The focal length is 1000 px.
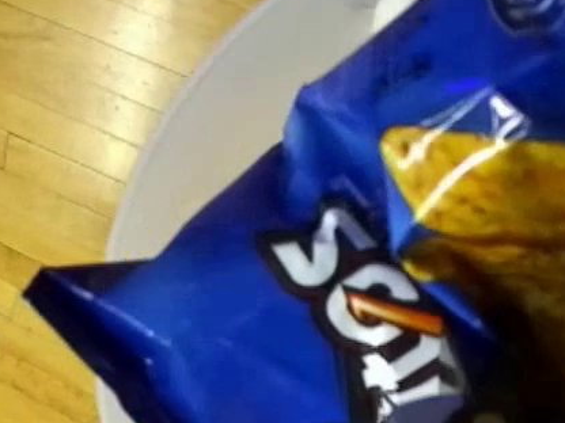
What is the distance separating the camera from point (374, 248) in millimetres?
151

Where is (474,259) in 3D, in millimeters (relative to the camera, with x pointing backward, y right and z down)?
(-142, 28, 7)

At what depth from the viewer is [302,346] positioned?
15.1 centimetres

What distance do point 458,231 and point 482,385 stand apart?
0.073ft

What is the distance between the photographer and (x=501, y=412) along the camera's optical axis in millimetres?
131

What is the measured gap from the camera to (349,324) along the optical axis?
149mm

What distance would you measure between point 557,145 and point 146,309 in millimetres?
68

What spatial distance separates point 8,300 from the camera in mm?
1698

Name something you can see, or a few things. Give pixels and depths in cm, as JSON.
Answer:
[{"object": "packet", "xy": [504, 87], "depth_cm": 13.9}]

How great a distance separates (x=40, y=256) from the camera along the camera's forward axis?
1647mm

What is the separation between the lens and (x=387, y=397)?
0.472 feet

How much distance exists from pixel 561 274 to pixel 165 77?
1.363 m

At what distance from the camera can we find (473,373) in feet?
0.452

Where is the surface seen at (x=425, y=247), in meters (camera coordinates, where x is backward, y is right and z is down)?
(-0.145, 0.021, 0.005)

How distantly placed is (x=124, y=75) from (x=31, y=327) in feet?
1.598

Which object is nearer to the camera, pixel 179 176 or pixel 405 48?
pixel 405 48
